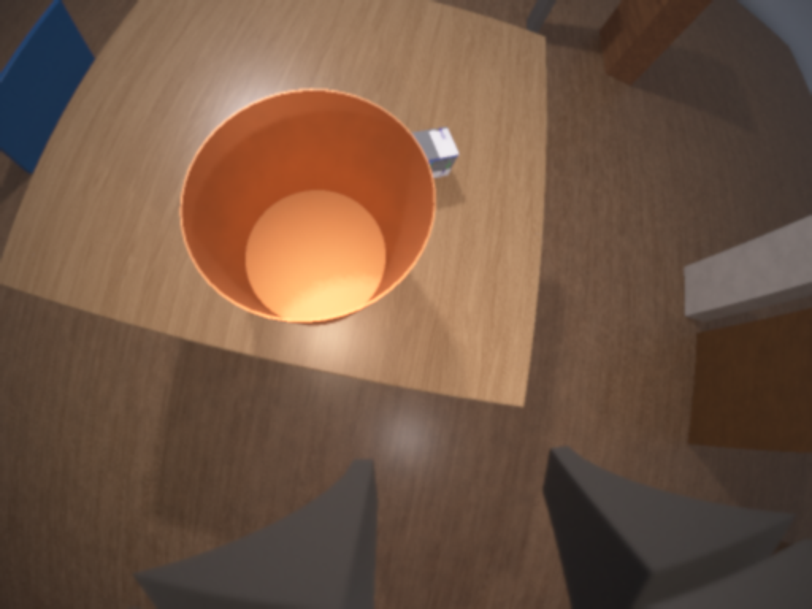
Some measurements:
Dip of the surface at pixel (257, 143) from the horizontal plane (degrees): 83
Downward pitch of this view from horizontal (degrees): 76
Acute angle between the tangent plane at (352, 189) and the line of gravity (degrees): 8
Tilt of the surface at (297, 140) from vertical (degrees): 7
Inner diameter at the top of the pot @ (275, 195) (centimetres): 24.7
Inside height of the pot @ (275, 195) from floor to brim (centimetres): 19.9
